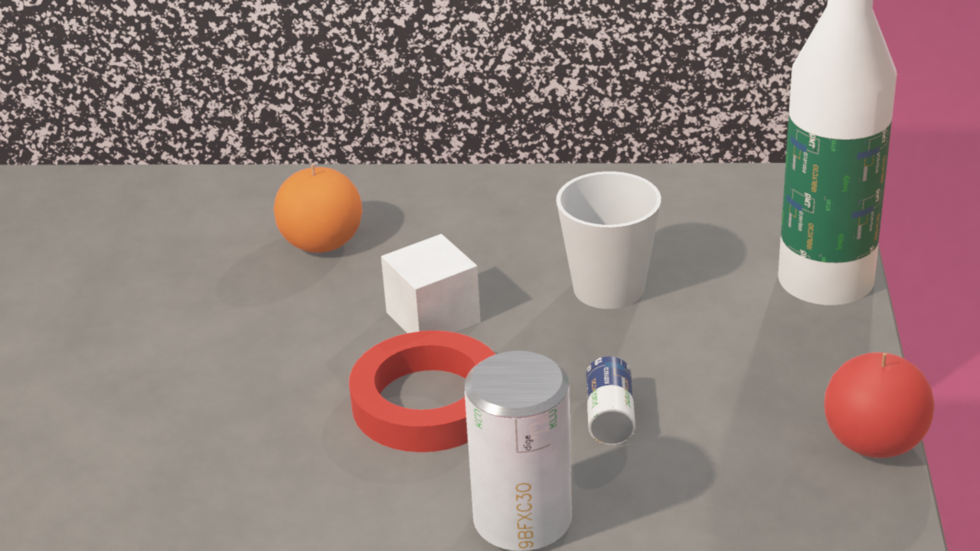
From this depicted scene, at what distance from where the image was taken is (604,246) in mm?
1254

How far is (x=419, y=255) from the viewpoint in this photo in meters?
1.274

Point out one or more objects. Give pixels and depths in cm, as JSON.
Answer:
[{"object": "cup", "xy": [609, 249], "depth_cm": 125.6}, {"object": "can", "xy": [519, 450], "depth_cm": 102.4}]

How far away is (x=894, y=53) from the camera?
10.042 ft

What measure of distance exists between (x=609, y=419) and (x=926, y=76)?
6.615 feet

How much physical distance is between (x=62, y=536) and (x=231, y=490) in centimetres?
11.7

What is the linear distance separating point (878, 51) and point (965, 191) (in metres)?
1.551

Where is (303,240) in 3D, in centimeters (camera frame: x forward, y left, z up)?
(135.2, 15.4, 2.9)

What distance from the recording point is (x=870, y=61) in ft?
3.876

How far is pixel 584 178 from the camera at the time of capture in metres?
1.301

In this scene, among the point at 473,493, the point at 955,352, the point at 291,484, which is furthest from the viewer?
the point at 955,352

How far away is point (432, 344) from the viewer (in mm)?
1230

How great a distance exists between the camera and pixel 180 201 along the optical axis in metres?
1.460

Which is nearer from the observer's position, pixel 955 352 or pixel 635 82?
pixel 635 82

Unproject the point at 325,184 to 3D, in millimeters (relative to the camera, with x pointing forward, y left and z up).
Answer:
(1347, 135, 74)

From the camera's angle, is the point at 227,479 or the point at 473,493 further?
the point at 227,479

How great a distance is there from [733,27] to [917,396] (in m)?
0.724

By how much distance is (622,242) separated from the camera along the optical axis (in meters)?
1.252
